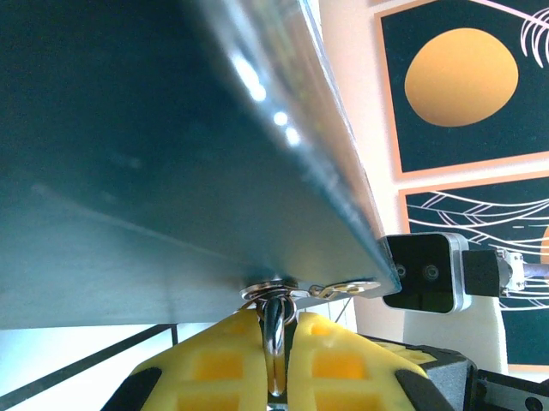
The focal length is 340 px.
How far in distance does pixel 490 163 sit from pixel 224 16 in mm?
678

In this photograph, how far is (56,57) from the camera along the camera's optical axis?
2.8cm

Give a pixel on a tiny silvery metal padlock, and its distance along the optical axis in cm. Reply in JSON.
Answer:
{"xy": [273, 300], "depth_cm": 8.2}

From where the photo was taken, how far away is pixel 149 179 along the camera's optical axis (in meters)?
0.042

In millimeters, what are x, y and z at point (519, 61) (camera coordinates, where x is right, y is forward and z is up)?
(420, 572, 250)

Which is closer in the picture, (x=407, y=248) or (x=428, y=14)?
(x=407, y=248)

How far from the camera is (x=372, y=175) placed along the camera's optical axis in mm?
652

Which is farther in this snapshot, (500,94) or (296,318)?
(500,94)

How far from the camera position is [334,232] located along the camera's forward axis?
0.211 ft

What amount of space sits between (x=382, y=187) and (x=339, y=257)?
0.603 m

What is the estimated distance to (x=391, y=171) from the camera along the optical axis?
2.104ft

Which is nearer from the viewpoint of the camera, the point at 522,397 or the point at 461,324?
the point at 522,397

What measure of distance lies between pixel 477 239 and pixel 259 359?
63.5 cm

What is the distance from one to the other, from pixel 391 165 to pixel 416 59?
0.668ft

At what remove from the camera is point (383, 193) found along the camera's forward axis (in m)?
0.645

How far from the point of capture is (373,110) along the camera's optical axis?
655 millimetres

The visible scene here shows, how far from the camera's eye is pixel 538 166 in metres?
0.560

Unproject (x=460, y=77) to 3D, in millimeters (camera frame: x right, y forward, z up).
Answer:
(337, 604, 234)
